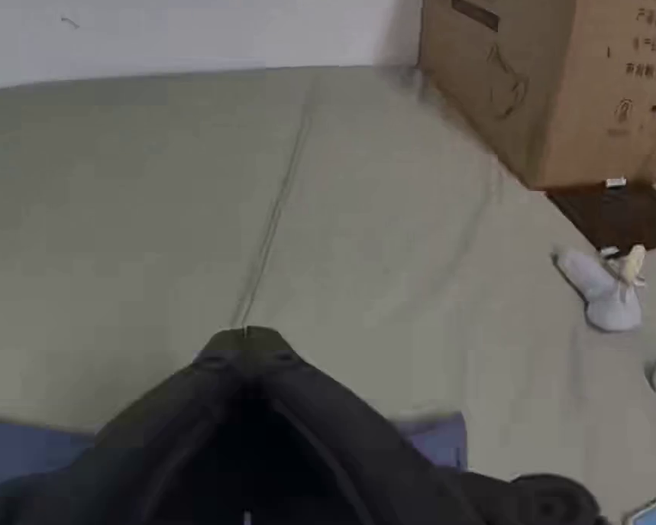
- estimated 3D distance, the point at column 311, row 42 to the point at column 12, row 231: 845 mm.
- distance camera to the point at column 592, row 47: 500 mm.
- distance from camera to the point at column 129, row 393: 358 mm.
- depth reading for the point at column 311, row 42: 1006 mm.
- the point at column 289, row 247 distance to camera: 518 mm.
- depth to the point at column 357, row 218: 568 mm.
